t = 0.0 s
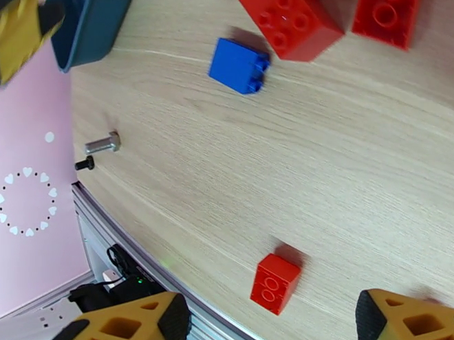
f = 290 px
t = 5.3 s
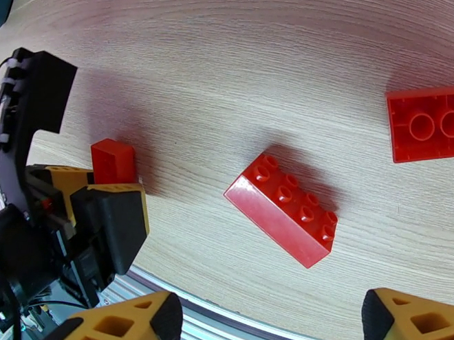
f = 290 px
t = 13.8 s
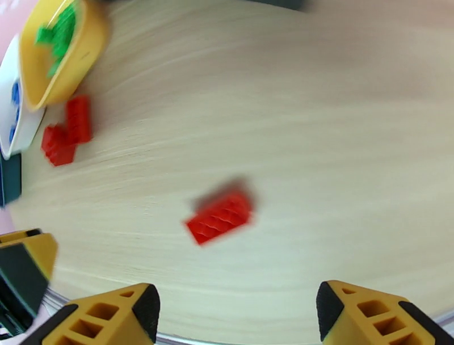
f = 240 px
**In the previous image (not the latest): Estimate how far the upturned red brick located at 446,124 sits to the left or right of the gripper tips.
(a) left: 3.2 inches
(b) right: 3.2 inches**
b

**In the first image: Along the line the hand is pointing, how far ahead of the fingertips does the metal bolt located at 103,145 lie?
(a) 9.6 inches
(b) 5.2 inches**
a

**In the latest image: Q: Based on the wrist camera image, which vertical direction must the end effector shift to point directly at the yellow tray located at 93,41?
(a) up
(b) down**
a

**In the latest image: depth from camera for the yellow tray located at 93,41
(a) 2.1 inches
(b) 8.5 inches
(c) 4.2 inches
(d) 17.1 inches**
b

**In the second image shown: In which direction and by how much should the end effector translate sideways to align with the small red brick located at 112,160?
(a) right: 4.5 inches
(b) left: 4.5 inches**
b

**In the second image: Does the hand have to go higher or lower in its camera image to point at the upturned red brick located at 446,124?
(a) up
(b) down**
a

